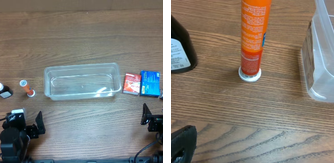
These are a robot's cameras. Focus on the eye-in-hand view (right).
* **the orange tube located at [253, 38] depth:** 0.152 m
* **the spot at [281, 30] depth value:** 0.292 m
* **the spot at [266, 132] distance from lens:** 0.186 m
* **shallower of the spot at [297, 28] and the spot at [246, 72]:** the spot at [246, 72]
* **the spot at [331, 70] depth value:** 0.151 m
